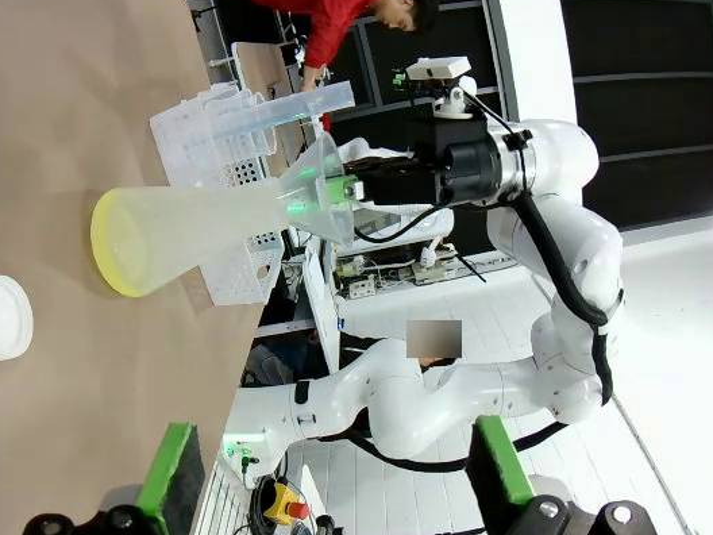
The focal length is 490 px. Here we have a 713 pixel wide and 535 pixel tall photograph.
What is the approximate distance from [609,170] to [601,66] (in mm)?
1079

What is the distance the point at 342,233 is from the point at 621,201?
16.919 ft

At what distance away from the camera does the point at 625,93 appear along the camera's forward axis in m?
4.10

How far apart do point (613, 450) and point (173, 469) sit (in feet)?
11.22

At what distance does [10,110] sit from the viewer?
285mm

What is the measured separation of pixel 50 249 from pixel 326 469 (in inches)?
131.38

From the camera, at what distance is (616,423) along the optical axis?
297.2 centimetres

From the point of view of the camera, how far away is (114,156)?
0.45 meters

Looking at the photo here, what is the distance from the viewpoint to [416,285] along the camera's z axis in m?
5.24

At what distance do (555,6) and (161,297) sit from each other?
4.42 meters

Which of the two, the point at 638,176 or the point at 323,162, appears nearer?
the point at 323,162

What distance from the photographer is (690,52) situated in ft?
12.64

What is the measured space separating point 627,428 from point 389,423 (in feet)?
9.55

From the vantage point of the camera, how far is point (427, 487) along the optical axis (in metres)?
2.99

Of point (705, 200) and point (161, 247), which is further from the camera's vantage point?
point (705, 200)

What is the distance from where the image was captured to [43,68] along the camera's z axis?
33.1 cm

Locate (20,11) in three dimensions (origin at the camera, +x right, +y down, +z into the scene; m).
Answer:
(-0.273, -0.218, 0.297)

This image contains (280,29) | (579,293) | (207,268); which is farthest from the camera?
(280,29)

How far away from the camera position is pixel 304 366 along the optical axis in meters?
2.52

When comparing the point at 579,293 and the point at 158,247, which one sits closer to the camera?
the point at 158,247

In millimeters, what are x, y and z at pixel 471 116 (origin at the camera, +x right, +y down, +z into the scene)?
(115, -150, 462)

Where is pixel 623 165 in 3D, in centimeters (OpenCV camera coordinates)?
(275.1, -107.8, 446.8)

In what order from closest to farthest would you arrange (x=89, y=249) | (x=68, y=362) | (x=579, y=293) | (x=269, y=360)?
(x=68, y=362) < (x=89, y=249) < (x=579, y=293) < (x=269, y=360)
